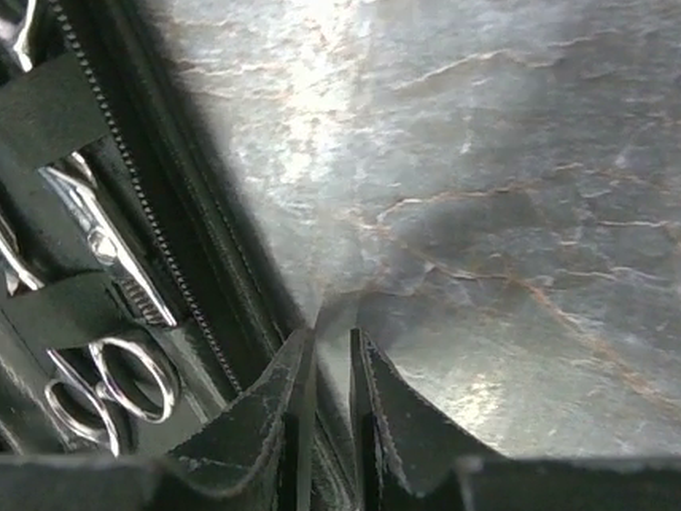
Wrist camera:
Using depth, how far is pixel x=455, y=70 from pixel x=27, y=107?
0.095 meters
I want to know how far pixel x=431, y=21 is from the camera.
0.110 meters
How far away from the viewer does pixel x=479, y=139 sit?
0.118 meters
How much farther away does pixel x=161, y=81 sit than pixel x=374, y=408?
0.037 meters
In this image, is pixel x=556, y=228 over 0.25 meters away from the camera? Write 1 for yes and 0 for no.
0
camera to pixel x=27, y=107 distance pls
0.139 meters
